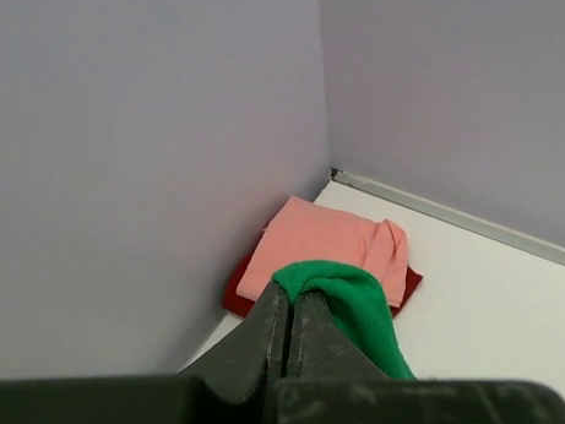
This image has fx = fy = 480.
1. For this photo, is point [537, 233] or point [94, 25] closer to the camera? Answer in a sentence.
Comparing point [537, 233] with point [94, 25], the nearer to the camera is point [94, 25].
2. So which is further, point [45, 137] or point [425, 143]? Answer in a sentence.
In this photo, of point [45, 137] and point [425, 143], the more distant one is point [425, 143].
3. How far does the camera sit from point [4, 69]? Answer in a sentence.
The camera's distance to point [4, 69] comes out to 38.1 centimeters.
